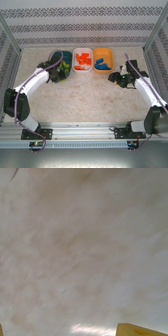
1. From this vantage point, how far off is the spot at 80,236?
Close to 23.9 centimeters.
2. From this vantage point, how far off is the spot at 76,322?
Close to 25.4 centimeters.
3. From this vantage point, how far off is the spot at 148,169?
Close to 19.9 centimeters.
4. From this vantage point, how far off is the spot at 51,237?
Close to 25.9 centimeters.
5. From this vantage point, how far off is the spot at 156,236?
Close to 20.1 centimeters.
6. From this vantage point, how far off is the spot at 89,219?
Close to 23.1 centimeters.
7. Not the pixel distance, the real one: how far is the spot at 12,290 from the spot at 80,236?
That's roughly 16.2 centimeters.
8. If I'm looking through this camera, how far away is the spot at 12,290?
About 30.6 centimeters from the camera.
